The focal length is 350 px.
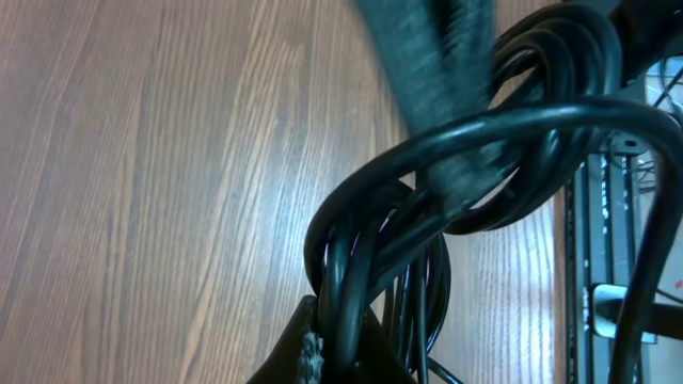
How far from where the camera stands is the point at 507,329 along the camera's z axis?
333mm

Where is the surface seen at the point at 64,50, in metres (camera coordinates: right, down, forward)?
(-0.352, -0.180, 0.434)

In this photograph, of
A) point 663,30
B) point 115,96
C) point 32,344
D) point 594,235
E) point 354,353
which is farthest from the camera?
point 115,96

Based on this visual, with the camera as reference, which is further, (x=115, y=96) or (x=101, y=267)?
(x=115, y=96)

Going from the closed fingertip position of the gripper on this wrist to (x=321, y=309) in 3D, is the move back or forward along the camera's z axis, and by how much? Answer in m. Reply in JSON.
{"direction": "back", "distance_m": 0.017}

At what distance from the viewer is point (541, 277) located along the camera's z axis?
1.117 ft

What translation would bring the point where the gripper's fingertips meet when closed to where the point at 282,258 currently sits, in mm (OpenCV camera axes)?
(-62, 35, 266)

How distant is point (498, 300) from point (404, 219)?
0.307 meters

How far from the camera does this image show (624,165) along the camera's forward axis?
1.114 ft

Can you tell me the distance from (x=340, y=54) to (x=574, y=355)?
0.388 metres

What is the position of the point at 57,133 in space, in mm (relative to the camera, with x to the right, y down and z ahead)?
(-341, -70, 410)

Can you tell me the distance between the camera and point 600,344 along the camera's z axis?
1.010 ft

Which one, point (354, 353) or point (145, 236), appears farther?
point (145, 236)

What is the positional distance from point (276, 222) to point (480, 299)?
0.220 metres

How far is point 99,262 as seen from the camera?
0.374 meters

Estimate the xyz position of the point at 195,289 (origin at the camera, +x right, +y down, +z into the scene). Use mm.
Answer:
(-153, 101, 361)

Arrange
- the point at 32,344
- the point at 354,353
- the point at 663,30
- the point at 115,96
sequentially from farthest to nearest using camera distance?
the point at 115,96, the point at 32,344, the point at 663,30, the point at 354,353

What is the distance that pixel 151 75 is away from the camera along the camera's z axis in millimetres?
418

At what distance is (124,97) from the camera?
0.414 m

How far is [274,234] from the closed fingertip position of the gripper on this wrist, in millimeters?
281

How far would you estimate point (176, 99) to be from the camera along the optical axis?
0.409 meters

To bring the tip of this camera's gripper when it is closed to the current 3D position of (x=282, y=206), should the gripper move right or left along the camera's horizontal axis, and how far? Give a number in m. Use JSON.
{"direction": "left", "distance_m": 0.064}

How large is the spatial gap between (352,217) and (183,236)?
34.1 centimetres

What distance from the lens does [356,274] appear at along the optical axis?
0.077m

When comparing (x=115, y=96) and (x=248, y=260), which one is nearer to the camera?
(x=248, y=260)

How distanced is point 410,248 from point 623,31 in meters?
0.333

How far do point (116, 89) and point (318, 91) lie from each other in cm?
24.8
